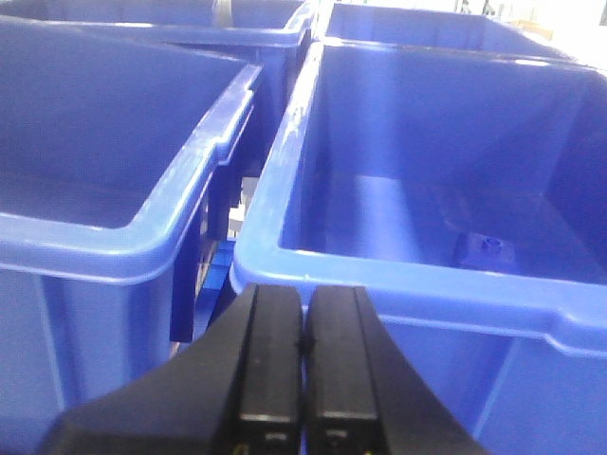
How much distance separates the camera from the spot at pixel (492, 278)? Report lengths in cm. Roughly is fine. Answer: approximately 18 cm
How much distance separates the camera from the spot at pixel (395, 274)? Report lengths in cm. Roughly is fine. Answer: approximately 17 cm
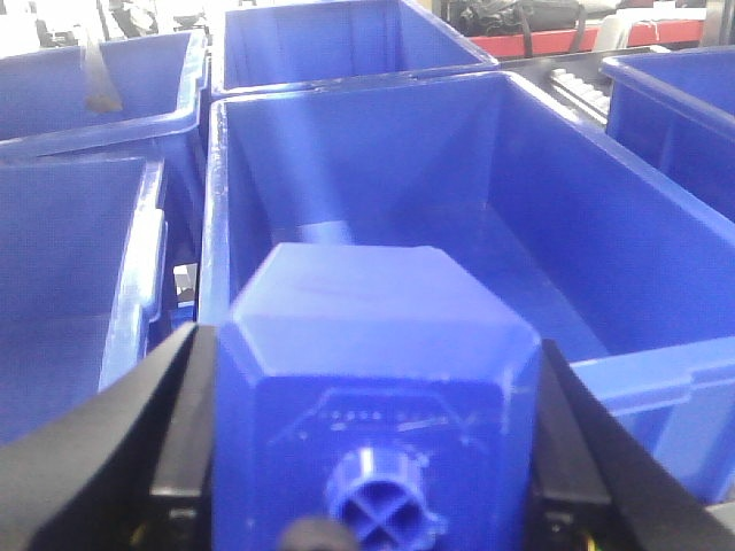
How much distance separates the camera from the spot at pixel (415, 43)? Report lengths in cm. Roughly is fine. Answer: approximately 96 cm
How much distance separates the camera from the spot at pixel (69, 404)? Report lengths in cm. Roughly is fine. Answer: approximately 49 cm
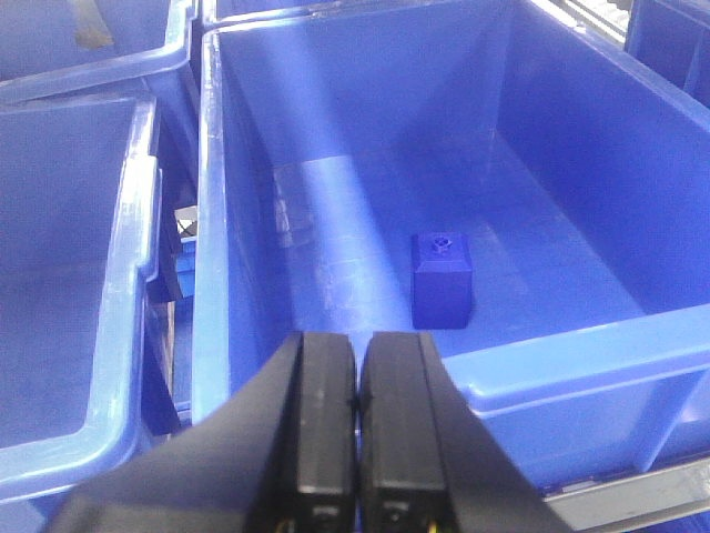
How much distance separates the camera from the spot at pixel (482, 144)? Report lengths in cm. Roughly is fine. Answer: approximately 67 cm
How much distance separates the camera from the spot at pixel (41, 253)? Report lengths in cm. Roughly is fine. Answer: approximately 54 cm
